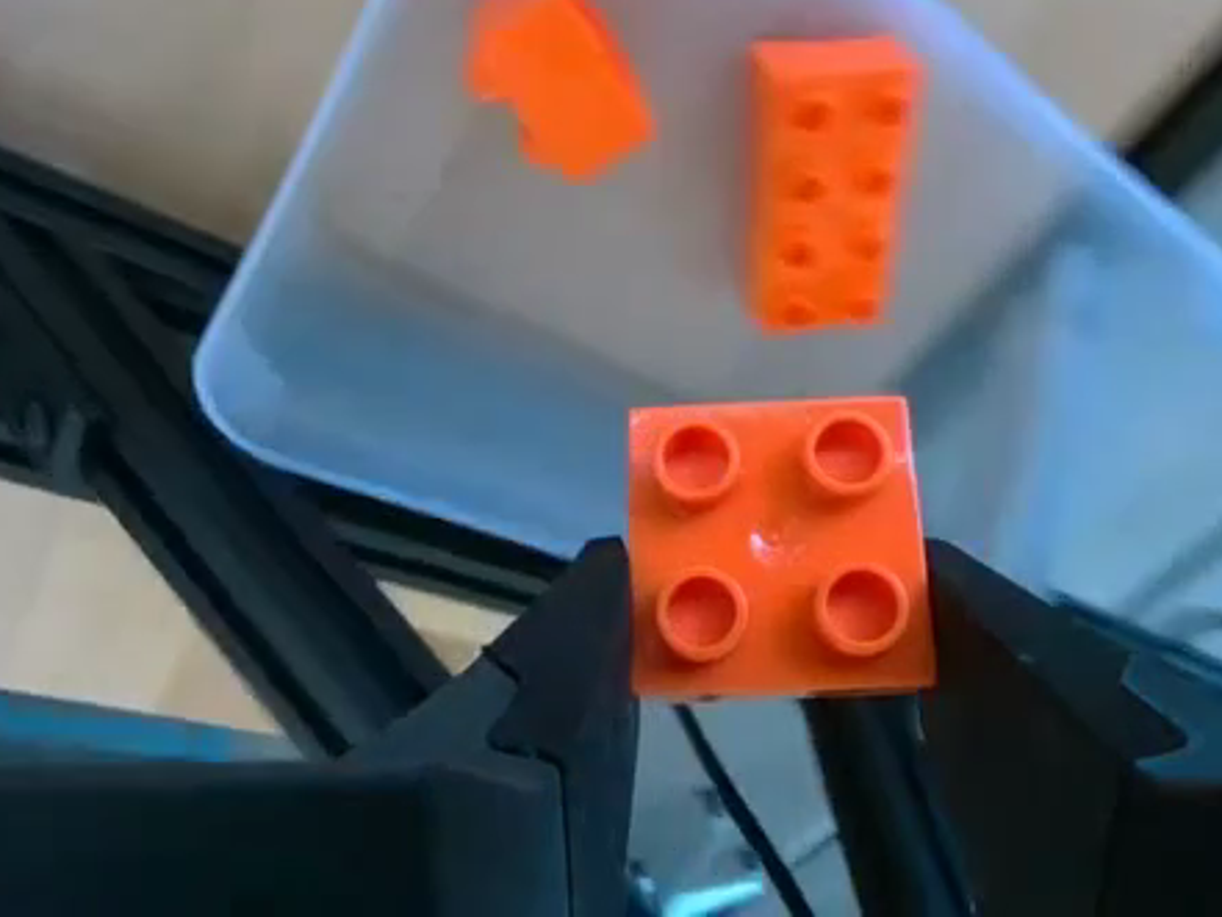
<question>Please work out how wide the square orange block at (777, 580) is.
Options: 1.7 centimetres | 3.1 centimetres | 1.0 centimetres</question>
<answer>3.1 centimetres</answer>
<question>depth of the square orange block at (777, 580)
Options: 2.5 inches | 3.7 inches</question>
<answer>3.7 inches</answer>
